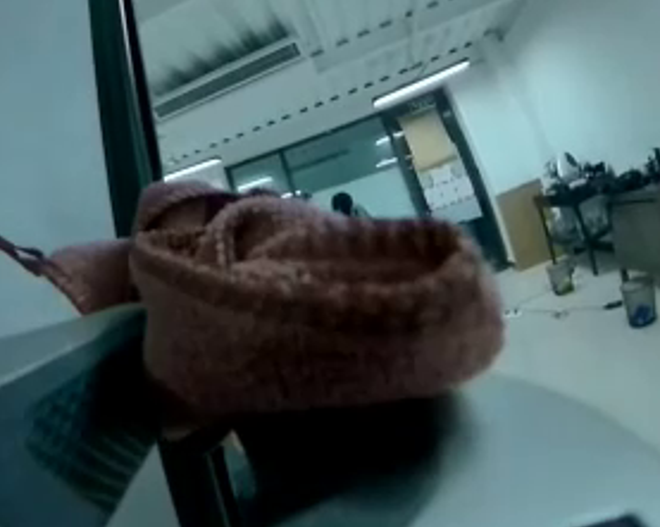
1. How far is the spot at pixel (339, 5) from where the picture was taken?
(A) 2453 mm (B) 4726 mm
A
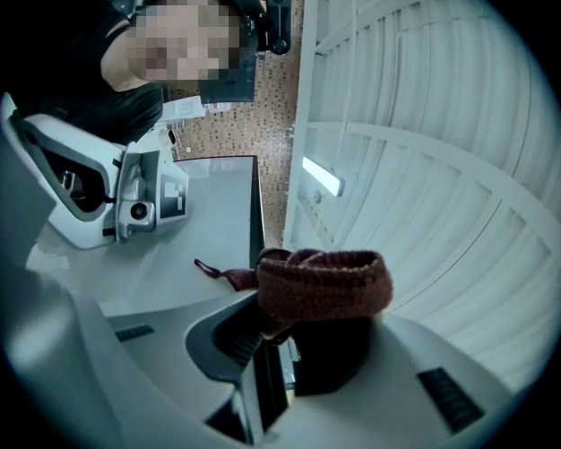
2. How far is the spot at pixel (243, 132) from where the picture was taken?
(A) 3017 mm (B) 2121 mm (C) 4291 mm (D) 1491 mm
B
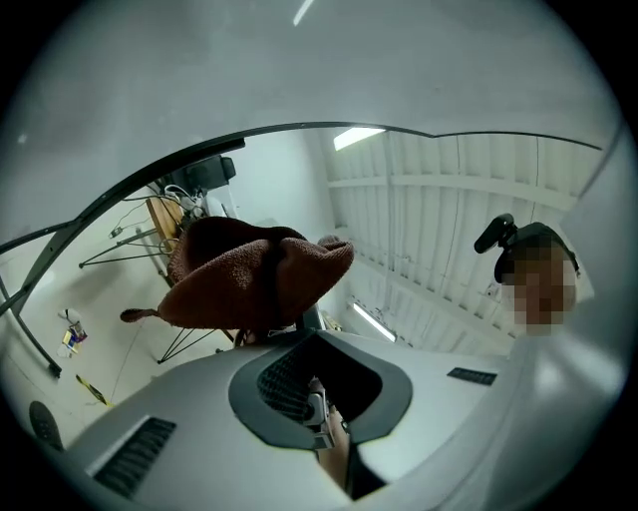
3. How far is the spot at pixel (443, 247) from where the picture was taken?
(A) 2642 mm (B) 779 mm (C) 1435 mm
C
